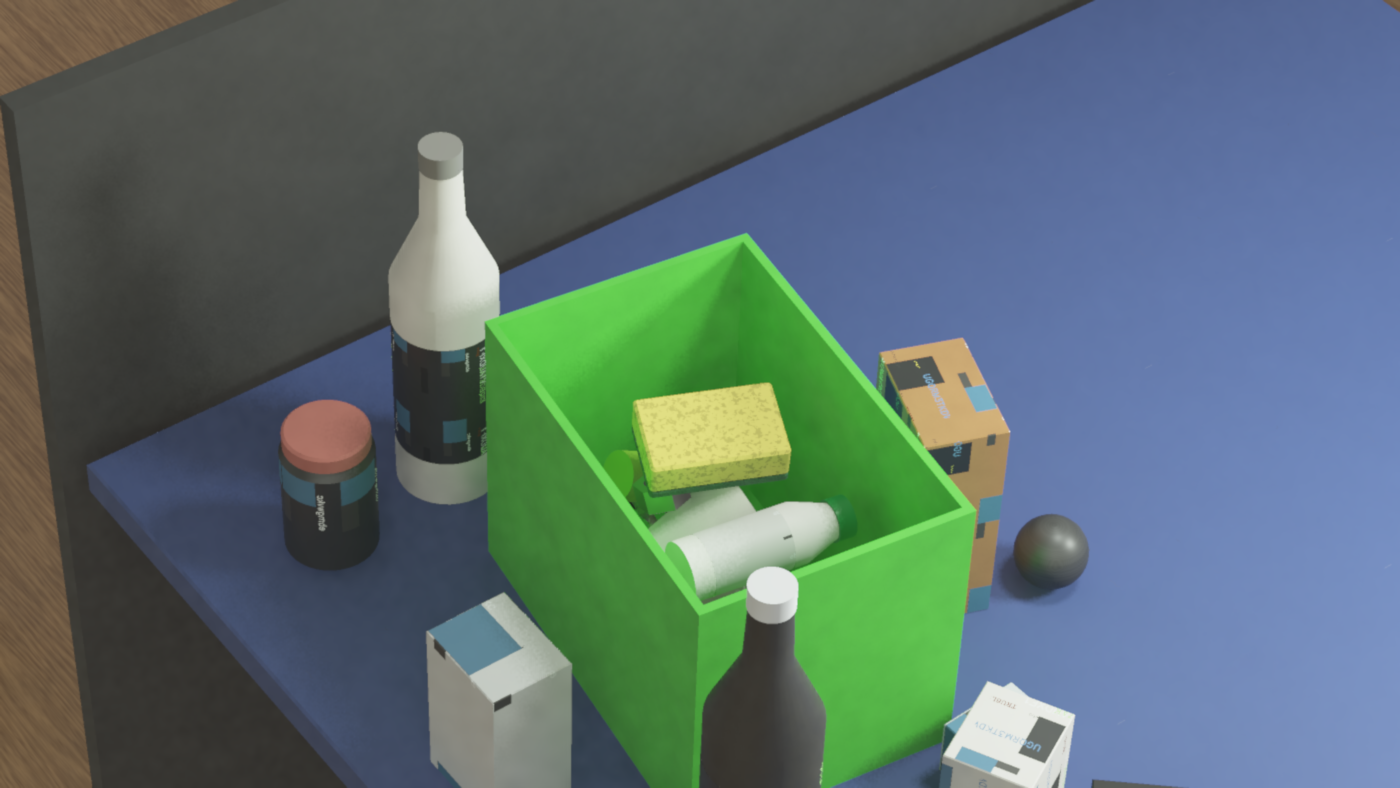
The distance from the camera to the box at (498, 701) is 2.26 m.
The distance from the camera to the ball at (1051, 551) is 2.49 m.
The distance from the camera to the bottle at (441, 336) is 2.46 m.
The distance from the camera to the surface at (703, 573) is 2.32 m.
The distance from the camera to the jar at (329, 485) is 2.45 m.
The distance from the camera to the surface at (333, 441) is 2.45 m.
